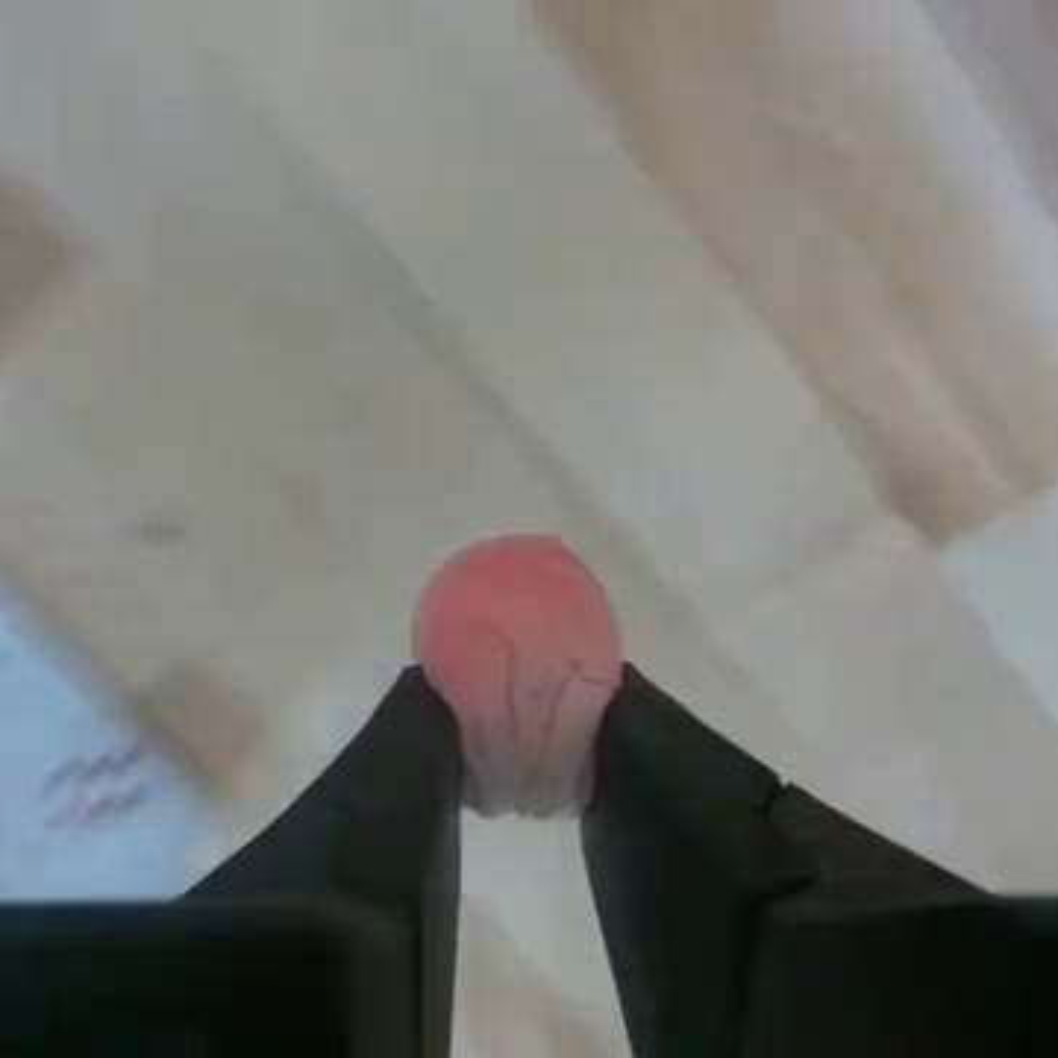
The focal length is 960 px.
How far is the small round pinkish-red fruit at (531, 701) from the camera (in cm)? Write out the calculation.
Real span: about 2.9 cm
Endpoints: (486, 542), (564, 813)
Span in pixels = sqrt((564 - 486)^2 + (813 - 542)^2) = 282 px
Distance from the camera = focal length * real span / span in pixels = 960 * 2.9 / 282 = 9.9 cm
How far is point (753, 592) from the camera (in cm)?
19.1
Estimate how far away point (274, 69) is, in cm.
16.1
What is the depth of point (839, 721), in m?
0.201
